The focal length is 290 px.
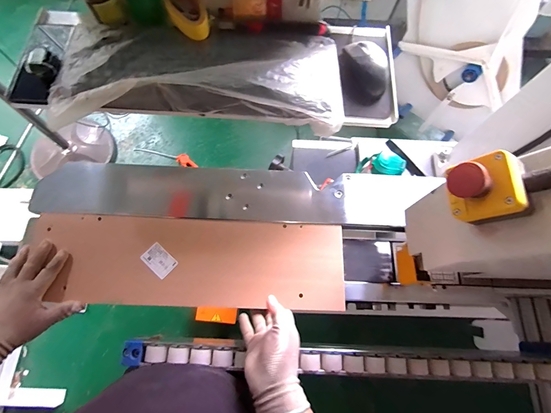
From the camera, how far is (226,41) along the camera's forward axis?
51.2 cm

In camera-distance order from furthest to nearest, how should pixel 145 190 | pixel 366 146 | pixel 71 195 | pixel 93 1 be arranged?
pixel 366 146
pixel 145 190
pixel 71 195
pixel 93 1

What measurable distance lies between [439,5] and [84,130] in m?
1.85

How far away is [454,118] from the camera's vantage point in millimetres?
1486

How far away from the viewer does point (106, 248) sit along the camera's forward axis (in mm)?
531

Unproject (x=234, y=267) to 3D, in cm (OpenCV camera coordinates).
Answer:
(-7.6, 11.3, 53.7)

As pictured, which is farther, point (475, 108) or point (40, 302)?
point (475, 108)

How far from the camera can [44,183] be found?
564mm

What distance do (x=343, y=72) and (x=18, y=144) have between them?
69.86 inches

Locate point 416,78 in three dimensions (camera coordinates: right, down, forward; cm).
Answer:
(74.9, -67.9, 154.4)

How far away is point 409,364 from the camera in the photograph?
517mm

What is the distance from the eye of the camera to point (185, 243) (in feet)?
1.77

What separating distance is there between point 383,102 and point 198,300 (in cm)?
46.8

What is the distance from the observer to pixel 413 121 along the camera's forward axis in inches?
66.55

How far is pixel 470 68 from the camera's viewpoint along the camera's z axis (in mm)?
1271

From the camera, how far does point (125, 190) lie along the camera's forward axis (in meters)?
0.70

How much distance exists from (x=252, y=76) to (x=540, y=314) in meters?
0.82

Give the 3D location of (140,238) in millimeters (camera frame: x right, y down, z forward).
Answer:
(-250, 59, 540)

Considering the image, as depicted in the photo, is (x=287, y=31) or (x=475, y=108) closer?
(x=287, y=31)

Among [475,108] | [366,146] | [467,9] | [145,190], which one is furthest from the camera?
[475,108]

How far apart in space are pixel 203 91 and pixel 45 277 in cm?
40.9

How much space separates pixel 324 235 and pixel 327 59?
310 millimetres

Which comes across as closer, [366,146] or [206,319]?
[366,146]
